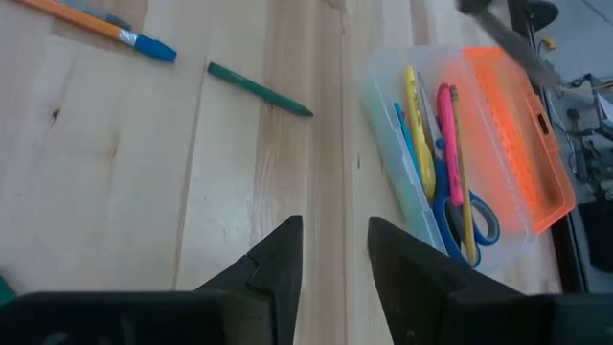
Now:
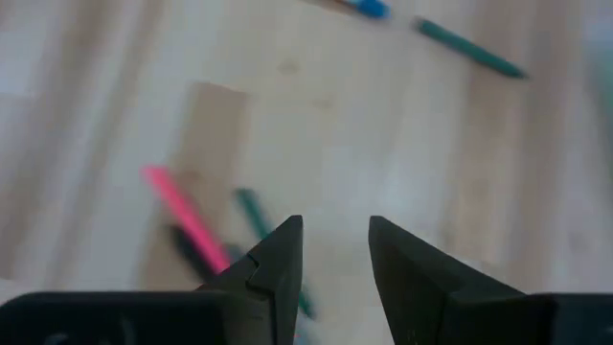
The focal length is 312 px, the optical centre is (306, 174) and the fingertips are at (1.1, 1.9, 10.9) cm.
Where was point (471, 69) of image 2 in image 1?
[263, 108]
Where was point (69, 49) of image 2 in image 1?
out of view
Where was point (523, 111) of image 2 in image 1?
[313, 144]
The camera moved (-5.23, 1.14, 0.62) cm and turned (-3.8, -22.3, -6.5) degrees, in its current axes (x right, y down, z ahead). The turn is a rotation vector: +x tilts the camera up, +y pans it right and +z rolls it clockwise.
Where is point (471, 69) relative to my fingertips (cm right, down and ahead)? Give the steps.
Match in image 1: (263, 108)
Lens distortion: small
Corrected for the turn = (263, 108) rotated by (3.8, 22.3, 6.5) degrees = (396, 86)
Parallax in x = 396 - 471 = -75 px
Pixels from centre = 396 - 306 = 90 px
Depth = (focal length · move right - pixels from centre · move ahead) / parallax = (312 · (-5.23) - 90 · 0.62) / (-75) = (-1631.76 - 55.8) / (-75) = -1687.56 / (-75) = 22.5 cm
Right of the camera ≈ 12.0 cm
Down from the camera ≈ -7.7 cm
From the fingertips = (right, down, depth) - fingertips = (12.0, -7.7, 22.5) - (1.1, 1.9, 10.9) = (10.9, -9.6, 11.6) cm
Between the fingers? no
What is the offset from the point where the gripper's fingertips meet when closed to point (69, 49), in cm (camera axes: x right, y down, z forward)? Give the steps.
Match in image 1: out of view, so can't triangulate
Depth ≈ 18.7 cm
Right of the camera ≈ -14.4 cm
Down from the camera ≈ -7.6 cm
From the fingertips = (right, down, depth) - fingertips = (-14.4, -7.6, 18.7) - (1.1, 1.9, 10.9) = (-15.5, -9.5, 7.8) cm
Between the fingers? no
